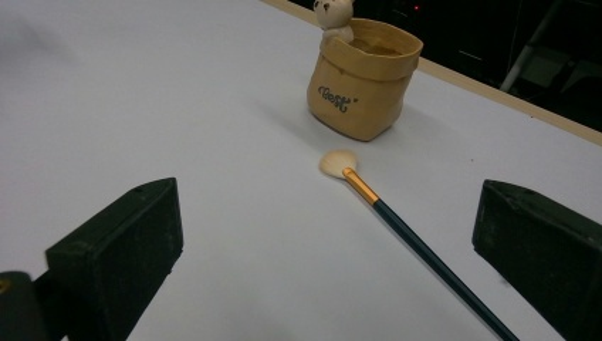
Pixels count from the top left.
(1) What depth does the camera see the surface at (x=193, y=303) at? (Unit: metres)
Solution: 0.16 m from the camera.
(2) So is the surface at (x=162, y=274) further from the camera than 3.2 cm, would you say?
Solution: Yes
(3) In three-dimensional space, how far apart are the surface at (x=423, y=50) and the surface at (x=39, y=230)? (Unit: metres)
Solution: roughly 2.12 m
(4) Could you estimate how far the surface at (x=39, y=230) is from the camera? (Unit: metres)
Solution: 0.18 m from the camera.
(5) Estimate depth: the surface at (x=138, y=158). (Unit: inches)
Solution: It's 9 in away.
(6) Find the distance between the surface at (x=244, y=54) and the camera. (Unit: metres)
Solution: I'd estimate 0.38 m.
